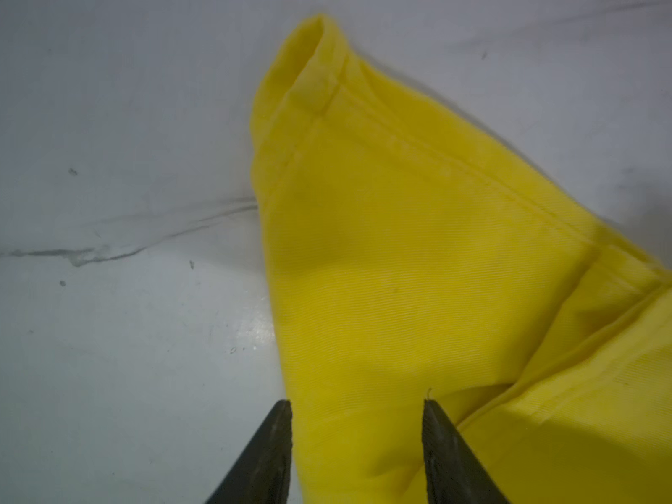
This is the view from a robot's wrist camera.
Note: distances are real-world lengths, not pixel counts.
<question>Determine the distance from the spot at (283, 188) to the spot at (77, 64).</question>
<answer>3.4 inches.</answer>
<question>The spot at (13, 299) or the spot at (77, 64), which one's closer?</question>
<answer>The spot at (77, 64).</answer>
<question>What's the range from the camera to the spot at (283, 188)?</question>
<answer>5.0 inches.</answer>
<question>The spot at (606, 296) is less than 10 inches from camera, true?</question>
<answer>Yes.</answer>
<question>Are the camera and the spot at (170, 253) more than 10 inches apart?</question>
<answer>No.</answer>
<question>Distance of the spot at (248, 135) from camera < 9.4 inches?</question>
<answer>Yes.</answer>
<question>Report the depth value at the spot at (270, 208).</question>
<answer>5.0 inches.</answer>
